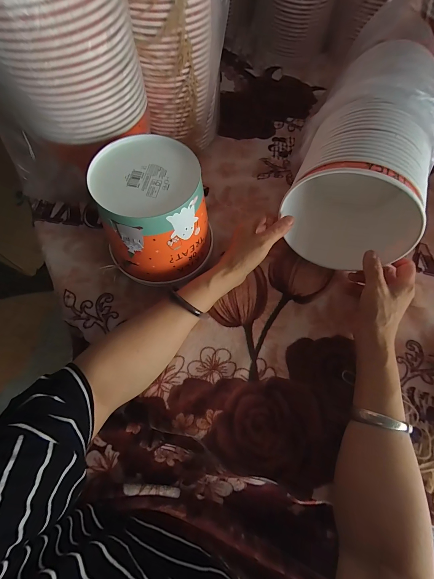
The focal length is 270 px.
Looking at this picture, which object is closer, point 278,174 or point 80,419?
point 80,419

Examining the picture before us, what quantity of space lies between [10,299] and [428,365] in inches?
60.73

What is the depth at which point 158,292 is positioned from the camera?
390mm

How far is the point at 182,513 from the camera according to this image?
0.397m

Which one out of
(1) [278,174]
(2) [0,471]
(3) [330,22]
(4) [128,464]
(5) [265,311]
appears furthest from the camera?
(3) [330,22]

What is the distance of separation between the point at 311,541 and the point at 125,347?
1.303 feet

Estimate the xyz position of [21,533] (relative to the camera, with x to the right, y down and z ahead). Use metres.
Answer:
(-0.142, 0.178, 0.195)

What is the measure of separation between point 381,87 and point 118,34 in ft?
1.077

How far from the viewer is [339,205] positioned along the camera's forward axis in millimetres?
454

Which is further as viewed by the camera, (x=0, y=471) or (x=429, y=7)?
(x=429, y=7)

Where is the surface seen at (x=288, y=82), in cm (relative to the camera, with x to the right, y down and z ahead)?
(16.8, -48.5, 62.9)

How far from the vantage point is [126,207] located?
0.959 ft

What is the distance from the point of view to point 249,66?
65.5 centimetres

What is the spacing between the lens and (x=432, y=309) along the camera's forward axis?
40.1cm

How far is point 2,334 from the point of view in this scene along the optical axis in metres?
1.204

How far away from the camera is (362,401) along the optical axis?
0.322 meters

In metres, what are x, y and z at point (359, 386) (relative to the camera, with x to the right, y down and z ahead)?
(0.178, 0.121, 0.332)

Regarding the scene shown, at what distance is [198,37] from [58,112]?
0.729 ft

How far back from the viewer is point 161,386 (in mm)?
352

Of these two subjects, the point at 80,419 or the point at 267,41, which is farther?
the point at 267,41

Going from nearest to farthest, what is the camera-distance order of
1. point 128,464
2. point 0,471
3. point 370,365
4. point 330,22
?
point 0,471
point 370,365
point 128,464
point 330,22

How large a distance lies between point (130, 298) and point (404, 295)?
0.368m

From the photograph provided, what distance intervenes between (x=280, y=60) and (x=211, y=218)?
506 millimetres
